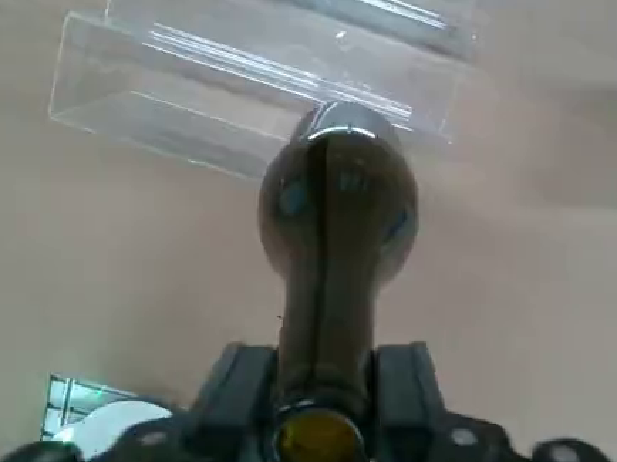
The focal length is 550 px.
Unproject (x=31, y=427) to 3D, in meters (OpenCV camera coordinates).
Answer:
(-0.322, 0.229, 0.691)

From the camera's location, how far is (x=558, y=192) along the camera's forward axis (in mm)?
546

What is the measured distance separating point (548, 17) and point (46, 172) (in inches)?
20.53

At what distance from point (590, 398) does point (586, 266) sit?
0.170 metres

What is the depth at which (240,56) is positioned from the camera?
0.528 m

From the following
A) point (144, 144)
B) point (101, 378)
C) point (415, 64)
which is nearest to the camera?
point (415, 64)

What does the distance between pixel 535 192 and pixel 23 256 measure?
544 mm

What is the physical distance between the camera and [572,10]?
0.487m

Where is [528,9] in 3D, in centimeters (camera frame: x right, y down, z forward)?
(20.8, -21.0, 49.1)

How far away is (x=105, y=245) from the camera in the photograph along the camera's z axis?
0.604m

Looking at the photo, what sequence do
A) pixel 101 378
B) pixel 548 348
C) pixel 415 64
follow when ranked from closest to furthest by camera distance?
1. pixel 415 64
2. pixel 548 348
3. pixel 101 378

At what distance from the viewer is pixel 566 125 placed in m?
0.523

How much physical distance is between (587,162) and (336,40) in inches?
11.14

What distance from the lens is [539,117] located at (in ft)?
1.715

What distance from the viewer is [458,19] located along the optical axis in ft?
1.638

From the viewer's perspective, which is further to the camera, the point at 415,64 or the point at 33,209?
the point at 33,209

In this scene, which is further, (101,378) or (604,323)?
(101,378)

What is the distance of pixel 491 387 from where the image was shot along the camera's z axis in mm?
628

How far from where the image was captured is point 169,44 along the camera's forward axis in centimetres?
52.9

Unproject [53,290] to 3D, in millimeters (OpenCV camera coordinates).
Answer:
(-274, 64, 627)

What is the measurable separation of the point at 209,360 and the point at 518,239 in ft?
1.202

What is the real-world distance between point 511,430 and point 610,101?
393 millimetres

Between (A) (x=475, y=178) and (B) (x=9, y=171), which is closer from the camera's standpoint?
(A) (x=475, y=178)
